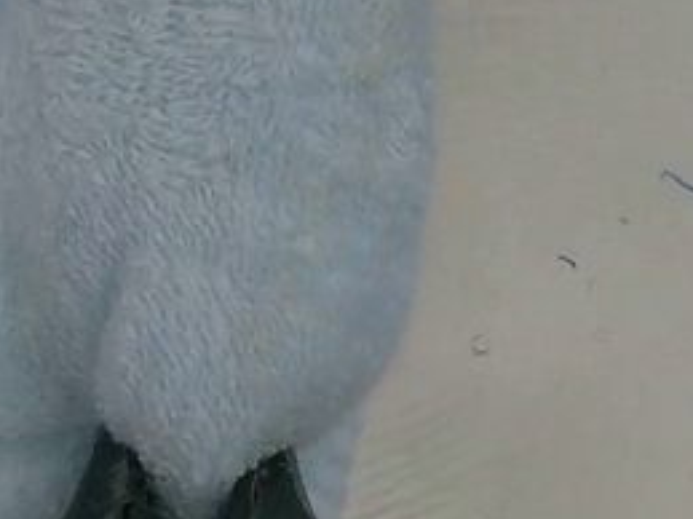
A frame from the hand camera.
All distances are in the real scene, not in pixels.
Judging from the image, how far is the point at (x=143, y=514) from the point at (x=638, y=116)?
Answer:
In the real scene, the point at (x=143, y=514) and the point at (x=638, y=116) are separated by 17.4 cm, point to point.
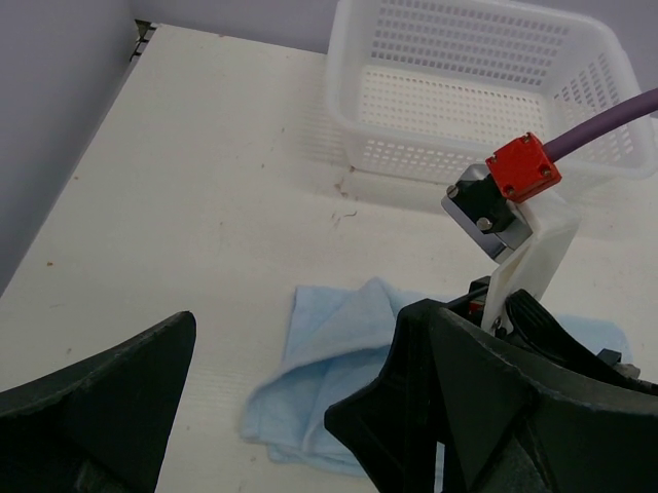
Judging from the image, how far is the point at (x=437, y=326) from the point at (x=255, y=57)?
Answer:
In the real scene, the point at (x=437, y=326) and the point at (x=255, y=57) are separated by 53.7 cm, point to point.
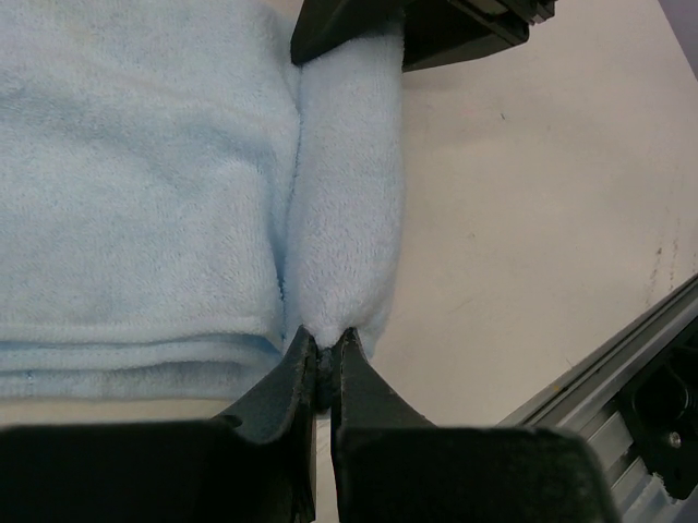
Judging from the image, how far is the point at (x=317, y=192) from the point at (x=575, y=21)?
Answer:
In the real scene, the point at (x=317, y=192) and the point at (x=575, y=21) are separated by 33.4 cm, point to point.
